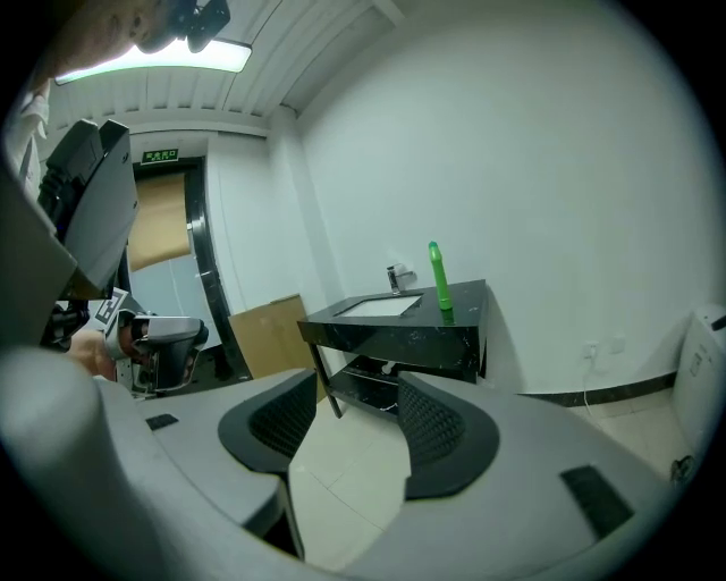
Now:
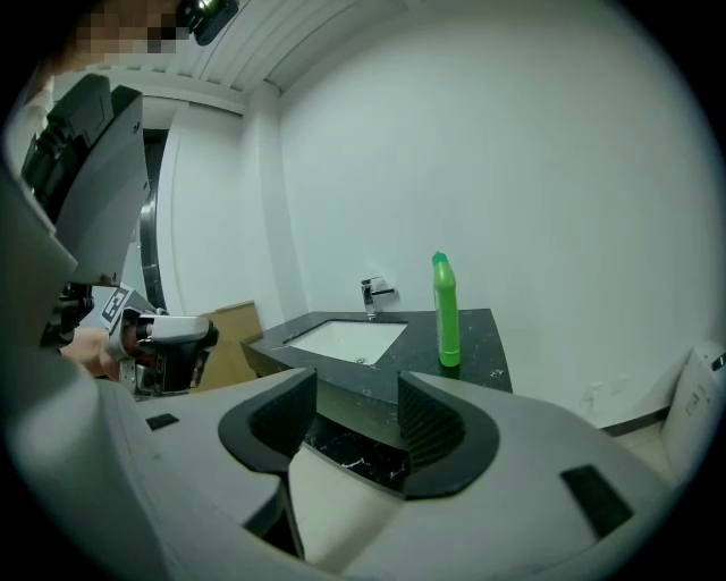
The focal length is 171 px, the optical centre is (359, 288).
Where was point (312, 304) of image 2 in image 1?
[348, 291]
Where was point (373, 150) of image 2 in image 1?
[386, 165]
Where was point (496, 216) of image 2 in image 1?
[483, 208]
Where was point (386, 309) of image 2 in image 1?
[407, 287]
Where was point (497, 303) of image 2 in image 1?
[491, 275]
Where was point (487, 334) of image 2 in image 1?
[476, 293]
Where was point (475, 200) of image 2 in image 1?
[466, 198]
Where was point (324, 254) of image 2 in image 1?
[355, 250]
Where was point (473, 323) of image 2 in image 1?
[469, 289]
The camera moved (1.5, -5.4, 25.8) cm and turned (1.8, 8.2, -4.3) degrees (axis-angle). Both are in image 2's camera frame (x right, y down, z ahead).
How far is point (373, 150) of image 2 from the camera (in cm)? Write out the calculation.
Match in image 1: (386, 165)
Lens distortion: too large to triangulate
Depth: about 67.6 cm
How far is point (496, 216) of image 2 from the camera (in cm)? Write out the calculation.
Match in image 1: (483, 208)
Lens distortion: too large to triangulate
Depth: about 49.1 cm
